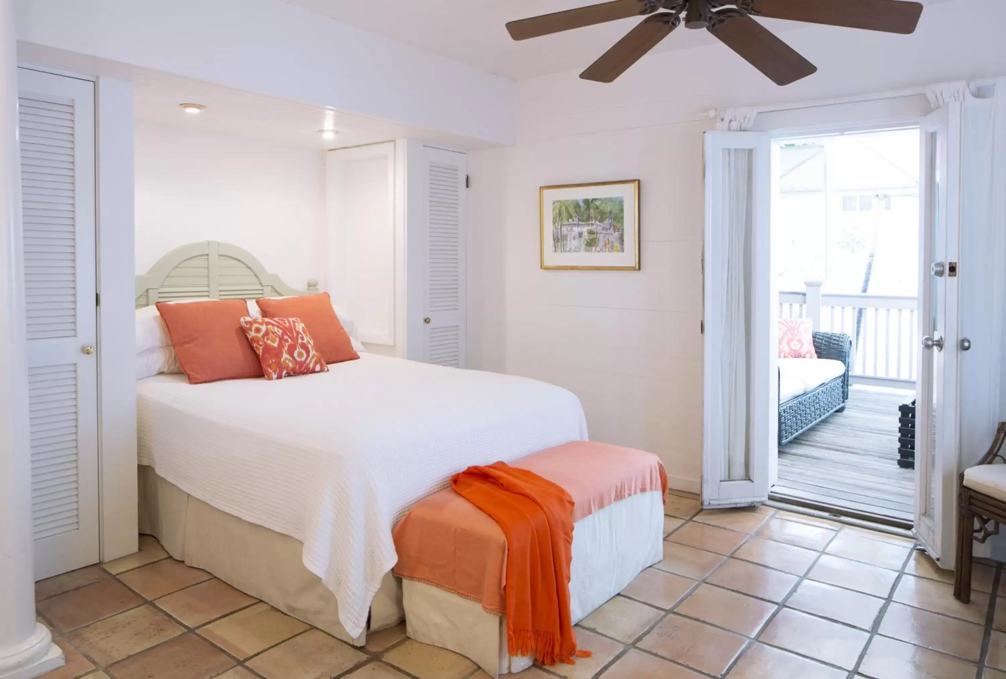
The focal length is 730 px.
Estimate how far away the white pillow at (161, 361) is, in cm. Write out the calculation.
Edges: (136, 377), (181, 370)
Actual span ~ 22.7 cm
Span in the image = sqrt((181 - 136)**2 + (377 - 370)**2) = 46 px
Depth = focal length * actual span / span in the image = 730 * 22.7 / 46 = 360.2 cm
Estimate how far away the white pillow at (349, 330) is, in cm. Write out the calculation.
Edges: (335, 309), (358, 353)
Actual span ~ 30.8 cm
Span in the image = sqrt((358 - 335)**2 + (353 - 309)**2) = 50 px
Depth = focal length * actual span / span in the image = 730 * 30.8 / 50 = 449.7 cm
